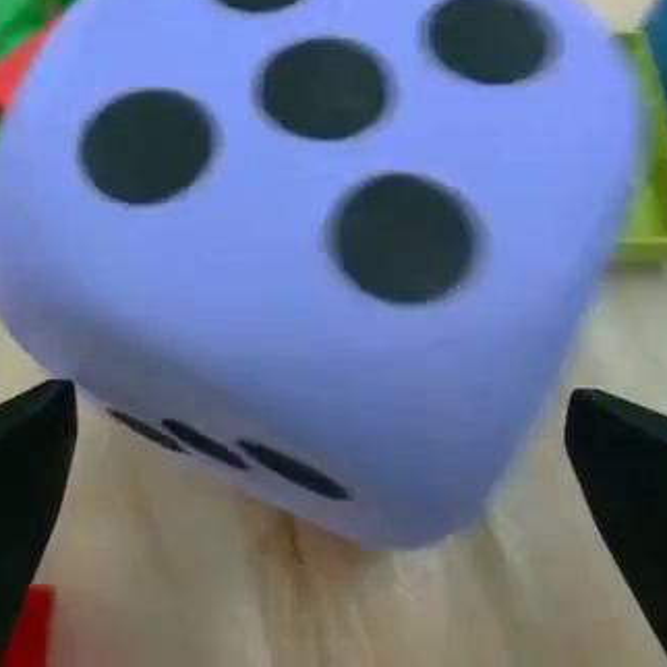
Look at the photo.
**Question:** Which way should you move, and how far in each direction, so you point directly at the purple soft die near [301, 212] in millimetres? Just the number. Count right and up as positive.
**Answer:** [-6, 38]

